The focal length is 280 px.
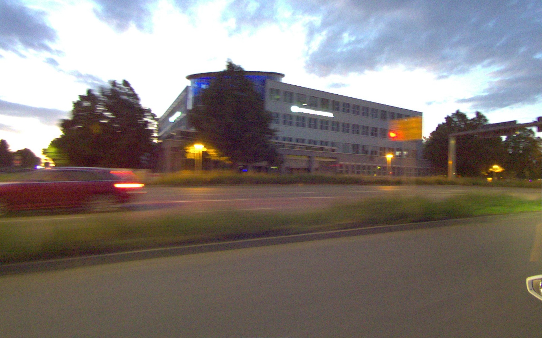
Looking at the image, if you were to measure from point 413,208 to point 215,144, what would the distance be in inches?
855

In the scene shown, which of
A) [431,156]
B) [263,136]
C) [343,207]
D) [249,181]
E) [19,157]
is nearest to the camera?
[343,207]

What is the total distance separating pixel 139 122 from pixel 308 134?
88.4 ft

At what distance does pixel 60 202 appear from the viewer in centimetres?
842

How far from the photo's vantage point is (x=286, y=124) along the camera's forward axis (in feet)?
171

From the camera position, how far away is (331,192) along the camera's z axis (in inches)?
739

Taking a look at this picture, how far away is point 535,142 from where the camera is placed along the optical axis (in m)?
54.0

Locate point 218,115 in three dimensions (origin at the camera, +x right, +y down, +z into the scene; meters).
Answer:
(-5.77, -5.68, 29.56)

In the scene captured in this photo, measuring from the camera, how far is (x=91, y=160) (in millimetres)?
38865

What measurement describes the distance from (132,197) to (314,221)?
251 inches

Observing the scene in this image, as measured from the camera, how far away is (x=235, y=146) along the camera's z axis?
29.0 m

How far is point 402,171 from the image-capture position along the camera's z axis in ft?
172

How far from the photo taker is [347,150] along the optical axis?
52.8 metres

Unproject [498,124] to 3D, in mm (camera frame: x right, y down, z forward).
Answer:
(27179, -5392, 33539)

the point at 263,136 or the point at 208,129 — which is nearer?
the point at 208,129

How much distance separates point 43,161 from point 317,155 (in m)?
35.0

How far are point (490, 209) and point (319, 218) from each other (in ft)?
20.8

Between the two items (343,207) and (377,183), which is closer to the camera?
(343,207)

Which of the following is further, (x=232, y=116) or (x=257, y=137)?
(x=257, y=137)

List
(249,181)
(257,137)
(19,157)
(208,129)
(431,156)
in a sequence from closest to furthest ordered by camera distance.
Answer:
1. (249,181)
2. (208,129)
3. (257,137)
4. (19,157)
5. (431,156)

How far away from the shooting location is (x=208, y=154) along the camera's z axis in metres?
31.4

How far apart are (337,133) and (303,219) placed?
154ft

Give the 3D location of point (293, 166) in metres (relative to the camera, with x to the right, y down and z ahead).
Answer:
(3.08, -0.73, 41.19)
